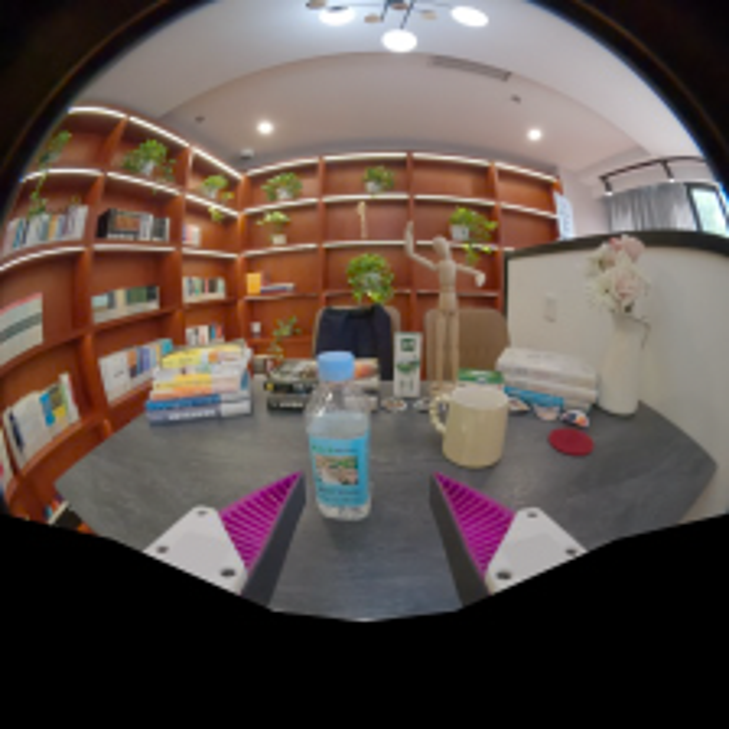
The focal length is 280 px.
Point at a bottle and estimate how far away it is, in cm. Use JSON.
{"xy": [336, 414], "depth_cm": 19.3}
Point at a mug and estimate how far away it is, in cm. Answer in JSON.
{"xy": [473, 431], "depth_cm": 28.2}
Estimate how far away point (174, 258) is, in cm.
160.9
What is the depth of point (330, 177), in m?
2.181
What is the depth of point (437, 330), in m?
0.462
